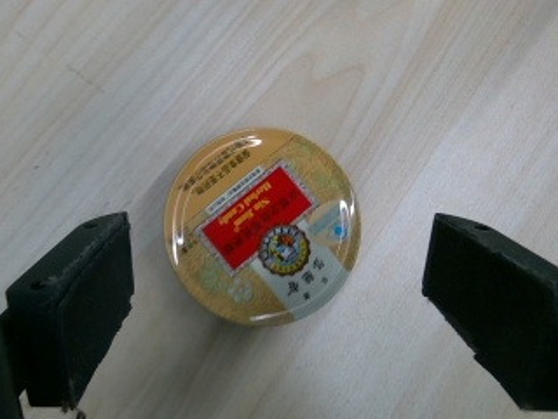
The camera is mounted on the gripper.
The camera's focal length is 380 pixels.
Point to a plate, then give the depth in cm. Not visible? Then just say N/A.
N/A
Locate the candy tin and estimate the distance from the camera (cm). Not visible? Then just say N/A.
(262,227), 13.2 cm
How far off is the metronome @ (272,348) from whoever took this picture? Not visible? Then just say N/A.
N/A
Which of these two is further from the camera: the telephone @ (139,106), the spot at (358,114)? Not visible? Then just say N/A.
N/A
